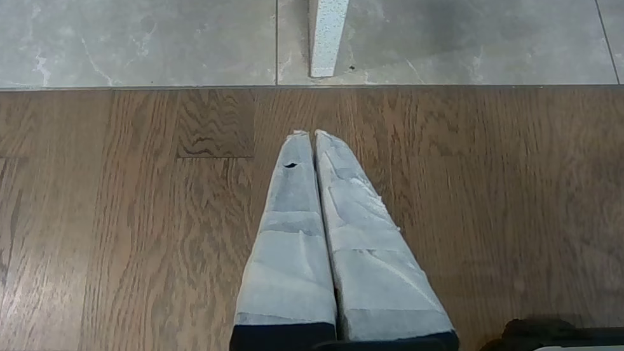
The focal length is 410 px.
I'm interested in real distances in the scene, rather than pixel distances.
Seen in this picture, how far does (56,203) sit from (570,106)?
35.73 inches

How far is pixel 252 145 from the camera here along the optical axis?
0.711m

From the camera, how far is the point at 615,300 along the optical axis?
0.684 meters

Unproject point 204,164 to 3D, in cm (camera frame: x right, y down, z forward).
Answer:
(-18.4, -1.8, 69.5)

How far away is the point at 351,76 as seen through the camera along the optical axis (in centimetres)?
76.1

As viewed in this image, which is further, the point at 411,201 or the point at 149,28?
the point at 149,28

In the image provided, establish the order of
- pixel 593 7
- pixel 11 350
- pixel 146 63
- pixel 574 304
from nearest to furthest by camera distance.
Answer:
pixel 11 350
pixel 574 304
pixel 146 63
pixel 593 7

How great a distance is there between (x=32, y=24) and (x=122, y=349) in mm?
628

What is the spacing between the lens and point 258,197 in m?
0.683

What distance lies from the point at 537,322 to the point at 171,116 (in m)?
0.670

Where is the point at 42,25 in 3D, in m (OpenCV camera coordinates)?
(-0.522, -0.290, 0.750)

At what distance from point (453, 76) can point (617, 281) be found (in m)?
0.417

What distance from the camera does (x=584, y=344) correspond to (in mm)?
419

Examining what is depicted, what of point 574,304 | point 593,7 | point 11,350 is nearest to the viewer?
point 11,350

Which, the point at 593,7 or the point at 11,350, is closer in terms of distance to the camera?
the point at 11,350

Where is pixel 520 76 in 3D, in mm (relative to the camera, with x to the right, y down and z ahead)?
(376, -181, 783)

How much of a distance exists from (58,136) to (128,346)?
14.88 inches

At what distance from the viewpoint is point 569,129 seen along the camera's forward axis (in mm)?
759

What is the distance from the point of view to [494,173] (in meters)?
0.727

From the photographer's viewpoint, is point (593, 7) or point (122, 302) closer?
point (122, 302)

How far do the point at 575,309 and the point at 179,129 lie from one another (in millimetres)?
697

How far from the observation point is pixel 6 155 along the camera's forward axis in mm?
672

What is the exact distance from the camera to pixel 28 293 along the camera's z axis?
61.6 centimetres
